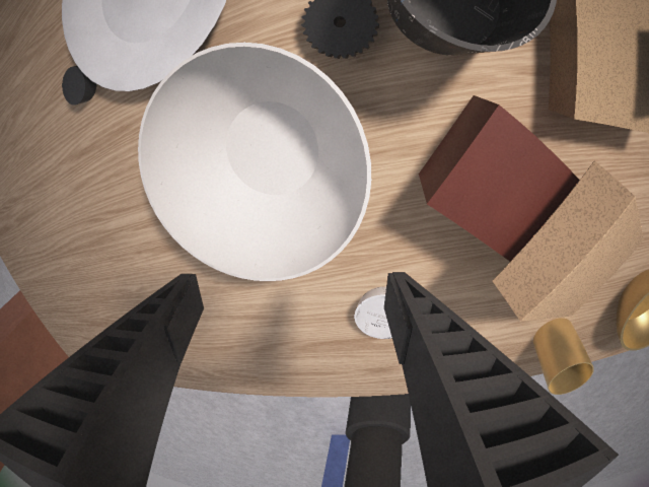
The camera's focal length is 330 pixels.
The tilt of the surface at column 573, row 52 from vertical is 3 deg.
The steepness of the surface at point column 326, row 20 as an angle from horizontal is 0 deg.
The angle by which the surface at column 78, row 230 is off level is 0 deg.
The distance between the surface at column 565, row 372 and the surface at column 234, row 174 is 37 cm.
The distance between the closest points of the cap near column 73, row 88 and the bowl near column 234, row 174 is 12 cm.
